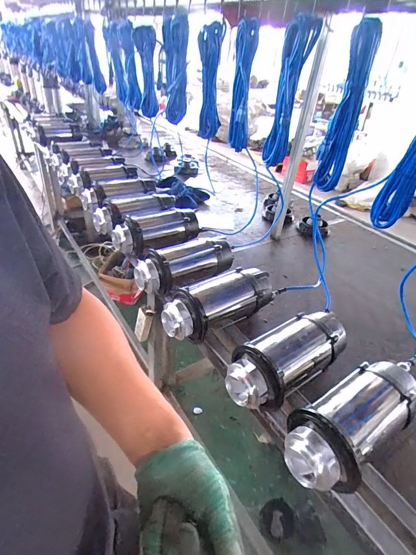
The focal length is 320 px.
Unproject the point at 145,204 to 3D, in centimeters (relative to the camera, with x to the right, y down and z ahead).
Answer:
(-24.7, -28.8, 127.8)

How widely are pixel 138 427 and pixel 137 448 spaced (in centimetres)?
2.3

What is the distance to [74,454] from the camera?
0.888ft

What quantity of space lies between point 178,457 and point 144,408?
0.07 metres

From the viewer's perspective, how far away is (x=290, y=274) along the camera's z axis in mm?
1112

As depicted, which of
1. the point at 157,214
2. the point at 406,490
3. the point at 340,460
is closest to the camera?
the point at 340,460

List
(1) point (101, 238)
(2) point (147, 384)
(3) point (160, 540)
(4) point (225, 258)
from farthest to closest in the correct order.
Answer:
1. (1) point (101, 238)
2. (4) point (225, 258)
3. (2) point (147, 384)
4. (3) point (160, 540)

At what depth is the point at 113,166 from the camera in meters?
1.57

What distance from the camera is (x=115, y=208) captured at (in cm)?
114.4

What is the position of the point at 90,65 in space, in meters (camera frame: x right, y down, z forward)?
(-0.831, -1.504, 2.283)

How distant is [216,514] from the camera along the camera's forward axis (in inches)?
11.89

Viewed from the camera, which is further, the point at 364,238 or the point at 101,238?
the point at 101,238

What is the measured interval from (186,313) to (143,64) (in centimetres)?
137.7

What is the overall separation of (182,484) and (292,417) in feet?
1.03

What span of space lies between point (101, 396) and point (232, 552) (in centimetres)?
19.9

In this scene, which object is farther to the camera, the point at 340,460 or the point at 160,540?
the point at 340,460

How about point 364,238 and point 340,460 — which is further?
point 364,238

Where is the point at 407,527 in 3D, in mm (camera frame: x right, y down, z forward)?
(331, 416, 536)

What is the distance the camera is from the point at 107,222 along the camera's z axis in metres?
1.18

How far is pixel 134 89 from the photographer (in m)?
1.72

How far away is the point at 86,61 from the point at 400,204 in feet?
8.07

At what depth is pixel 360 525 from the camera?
1.755 feet

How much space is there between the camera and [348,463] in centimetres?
51.8
